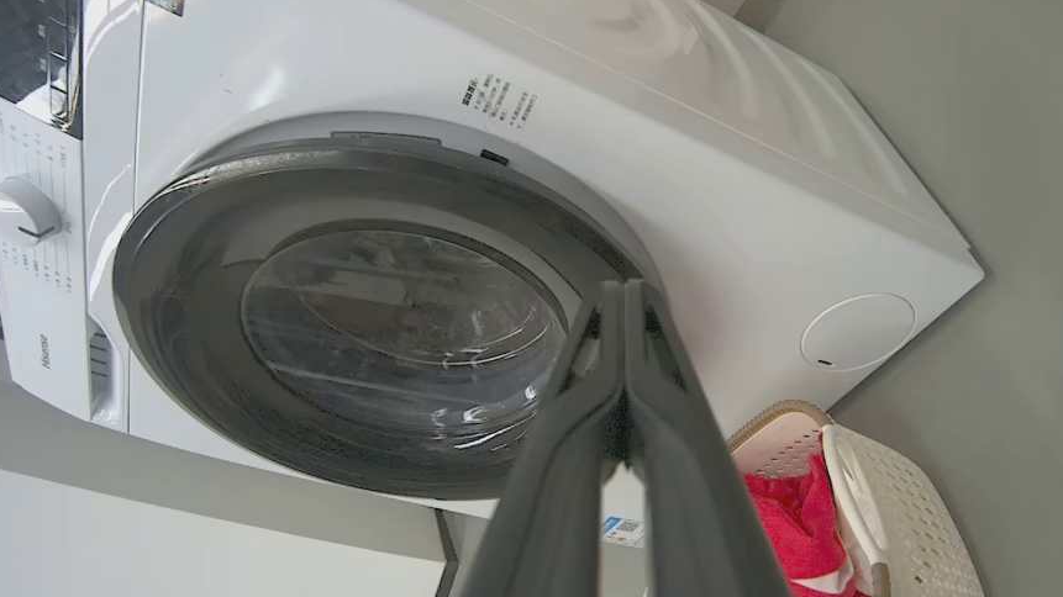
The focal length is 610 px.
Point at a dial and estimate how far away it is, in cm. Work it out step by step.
Location: (26, 209)
Endpoints: (4, 180), (35, 243)
Size in the image = sqrt((35 - 4)**2 + (243 - 180)**2) = 70 px
Physical size ~ 5.3 cm
Depth = focal length * physical size / size in the image = 610 * 5.3 / 70 = 46.2 cm
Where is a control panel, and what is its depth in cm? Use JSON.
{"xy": [19, 19], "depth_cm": 38.1}
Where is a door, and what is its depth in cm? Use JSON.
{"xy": [185, 301], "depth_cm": 47.4}
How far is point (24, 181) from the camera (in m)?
0.449
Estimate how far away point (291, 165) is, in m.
0.395
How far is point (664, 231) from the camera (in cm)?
47.7
